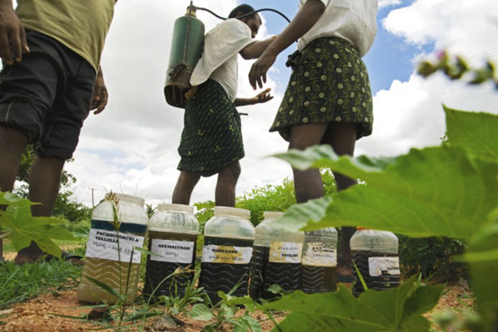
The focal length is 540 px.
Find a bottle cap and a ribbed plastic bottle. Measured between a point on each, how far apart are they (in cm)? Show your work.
Bottle cap: at (175, 207), depth ≈ 157.9 cm
Ribbed plastic bottle: at (113, 249), depth ≈ 144.3 cm
Difference in the image plane ≈ 17.7 cm
Depth difference = 157.9 − 144.3 = 13.6 cm
Total distance = √(difference in the image plane² + depth difference²) = √(17.7² + 13.6²) = 22.3 cm
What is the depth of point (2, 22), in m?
1.590
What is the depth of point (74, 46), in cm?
184.1
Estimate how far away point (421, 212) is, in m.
0.767
